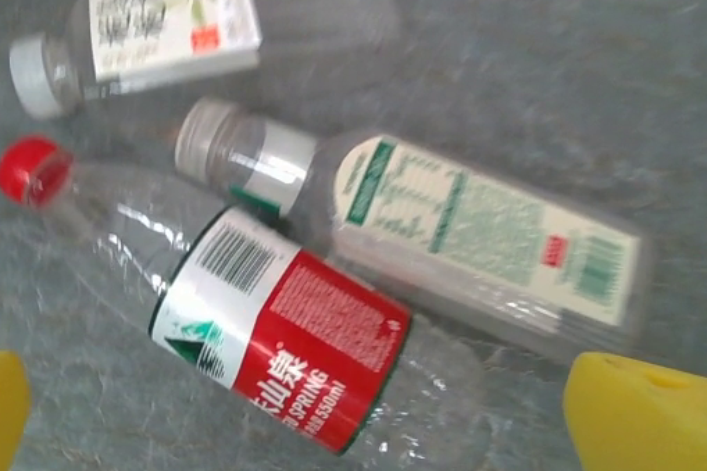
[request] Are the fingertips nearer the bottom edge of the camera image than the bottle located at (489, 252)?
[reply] yes
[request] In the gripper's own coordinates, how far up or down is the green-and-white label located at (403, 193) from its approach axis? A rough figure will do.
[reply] down by 3 cm
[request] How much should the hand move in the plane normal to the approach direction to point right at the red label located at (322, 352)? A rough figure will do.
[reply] right by 1 cm, down by 7 cm
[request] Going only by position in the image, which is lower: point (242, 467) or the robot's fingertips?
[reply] point (242, 467)
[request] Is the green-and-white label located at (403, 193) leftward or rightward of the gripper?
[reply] right
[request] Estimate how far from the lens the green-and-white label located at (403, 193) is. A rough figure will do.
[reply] 22 cm
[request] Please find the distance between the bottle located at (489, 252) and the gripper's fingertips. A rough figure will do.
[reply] 14 cm
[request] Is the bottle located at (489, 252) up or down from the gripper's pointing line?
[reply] down
